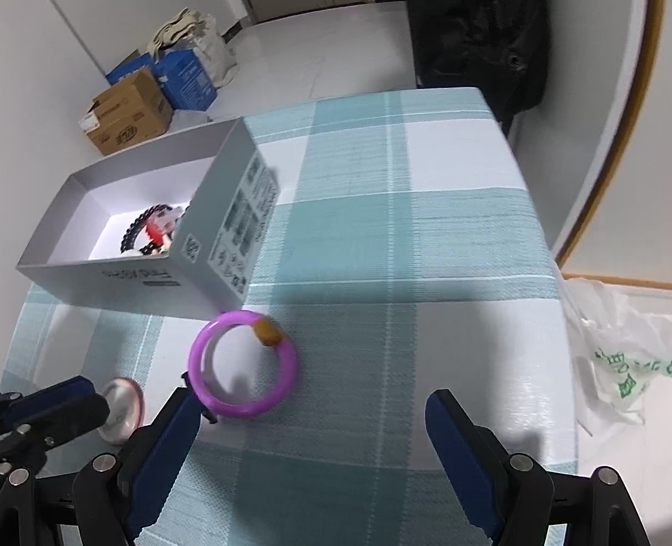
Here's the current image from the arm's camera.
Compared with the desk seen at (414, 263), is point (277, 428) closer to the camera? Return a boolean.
true
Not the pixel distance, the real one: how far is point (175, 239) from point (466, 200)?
Taking depth into account, point (175, 239) and point (466, 200) are 151 mm apart.
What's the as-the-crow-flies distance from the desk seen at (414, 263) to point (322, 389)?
A string stretched from the desk seen at (414, 263) to point (322, 389) would measure 75 mm.
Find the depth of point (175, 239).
The camera depth at point (175, 239) is 121 mm.
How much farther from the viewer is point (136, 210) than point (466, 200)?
The front-to-back separation from point (466, 200) back to point (136, 210) is 70 mm.
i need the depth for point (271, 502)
The z-distance from the camera to point (271, 502) is 116 mm.
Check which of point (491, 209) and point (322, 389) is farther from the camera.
Given point (491, 209) and point (322, 389), the farther one from the lens is point (491, 209).
